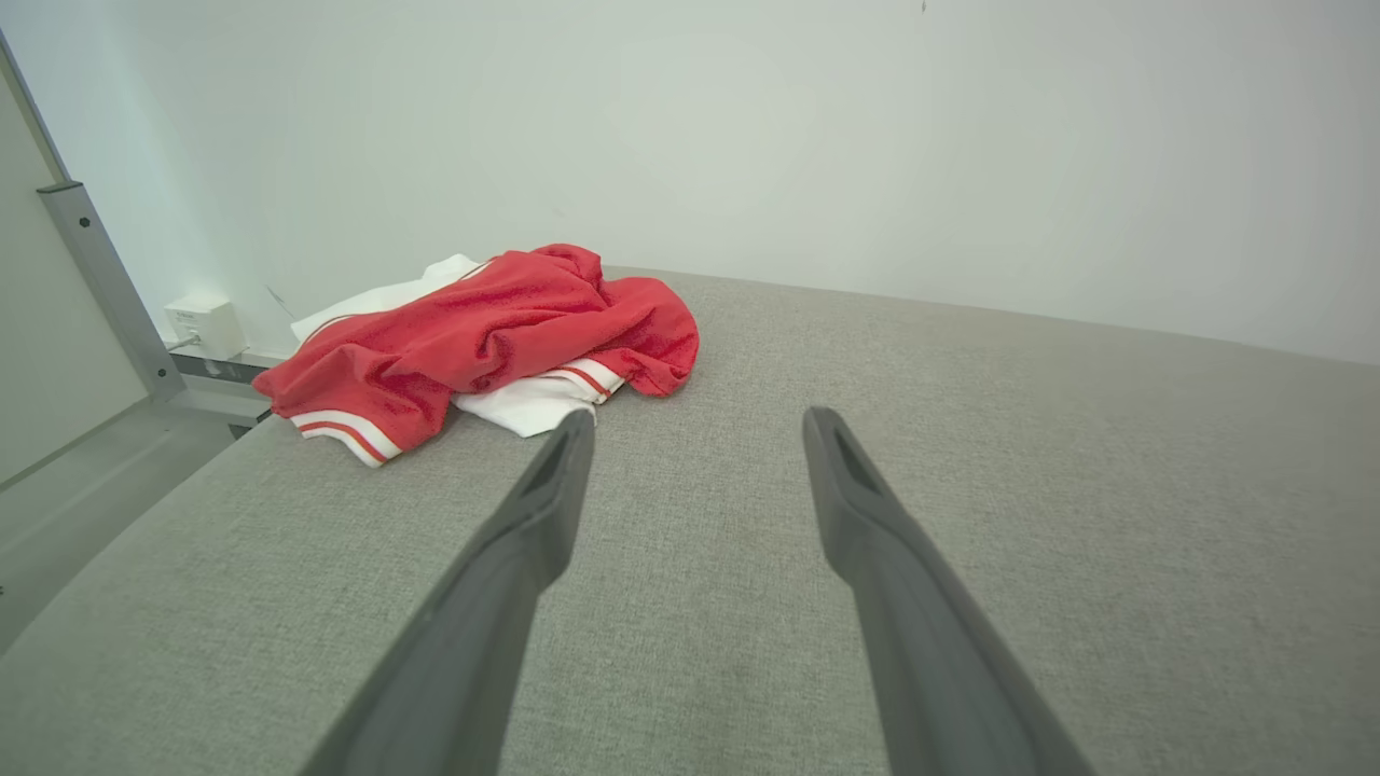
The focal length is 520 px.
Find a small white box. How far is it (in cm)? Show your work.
Position in the image: (203, 319)
Opposite edges: (193, 294), (220, 359)
Size in pixels = sqrt((220 - 193)^2 + (359 - 294)^2) = 70 px
True size: about 10.9 cm
Distance from the camera = focal length * true size / size in pixels = 520 * 10.9 / 70 = 81.0 cm
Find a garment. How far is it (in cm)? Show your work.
Position in the image: (529, 316)
Opposite edges: (271, 400), (681, 300)
Size in pixels = sqrt((681 - 271)^2 + (400 - 300)^2) = 422 px
True size: about 23.0 cm
Distance from the camera = focal length * true size / size in pixels = 520 * 23.0 / 422 = 28.3 cm
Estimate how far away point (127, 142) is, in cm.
69.1
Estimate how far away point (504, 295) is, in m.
0.292
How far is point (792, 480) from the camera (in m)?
0.254
